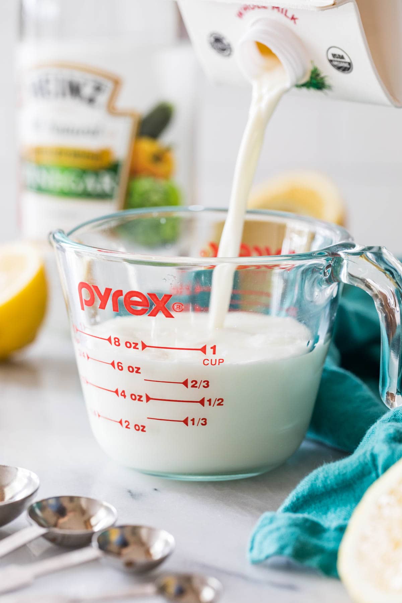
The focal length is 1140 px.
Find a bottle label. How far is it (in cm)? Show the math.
Position in the image: (74, 133)
Opposite edges: (55, 64), (93, 198)
Size in pixels = √((93 − 55)² + (198 − 64)²) = 139 px
Actual size ≈ 6.9 cm
Depth = focal length × actual size ÷ size in pixels = 1140 × 6.9 ÷ 139 = 56.6 cm
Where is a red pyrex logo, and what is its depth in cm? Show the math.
Position in the image: (129, 300)
Opposite edges: (78, 293), (182, 309)
Size in pixels = √((182 − 78)² + (309 − 293)²) = 105 px
Actual size ≈ 3.6 cm
Depth = focal length × actual size ÷ size in pixels = 1140 × 3.6 ÷ 105 = 39.1 cm
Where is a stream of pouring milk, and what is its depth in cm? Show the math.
Position in the image: (243, 186)
Opposite edges: (211, 327), (278, 61)
Size in pixels = √((278 − 211)² + (327 − 61)²) = 274 px
Actual size ≈ 10.2 cm
Depth = focal length × actual size ÷ size in pixels = 1140 × 10.2 ÷ 274 = 42.4 cm
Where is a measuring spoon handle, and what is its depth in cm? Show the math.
Position in the image: (64, 560)
Opposite edges: (24, 566), (101, 551)
Size in pixels = √((101 − 24)² + (566 − 551)²) = 78 px
Actual size ≈ 2.3 cm
Depth = focal length × actual size ÷ size in pixels = 1140 × 2.3 ÷ 78 = 33.6 cm
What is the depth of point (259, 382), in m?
0.39
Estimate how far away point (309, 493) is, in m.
0.37
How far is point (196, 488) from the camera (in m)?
0.40
